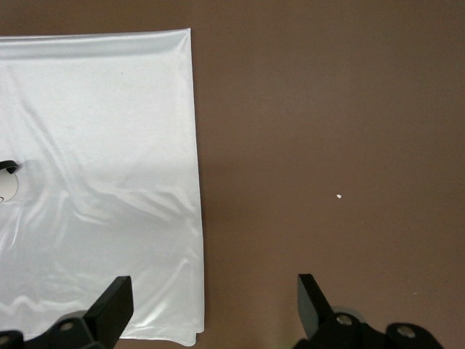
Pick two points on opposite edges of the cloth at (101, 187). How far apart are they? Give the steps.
Actual size ≈ 41.0 cm
Edges: (19, 187), (198, 187)
Apparent size = 198 - 19 = 179 px
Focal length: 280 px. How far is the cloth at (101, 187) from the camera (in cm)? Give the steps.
Depth = focal length * actual size / apparent size = 280 * 41.0 / 179 = 64.1 cm
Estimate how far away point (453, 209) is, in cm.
59.9
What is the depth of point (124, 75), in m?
0.580
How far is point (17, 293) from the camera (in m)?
0.678
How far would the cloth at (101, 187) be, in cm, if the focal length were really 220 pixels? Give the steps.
Depth = focal length * actual size / apparent size = 220 * 41.0 / 179 = 50.4 cm
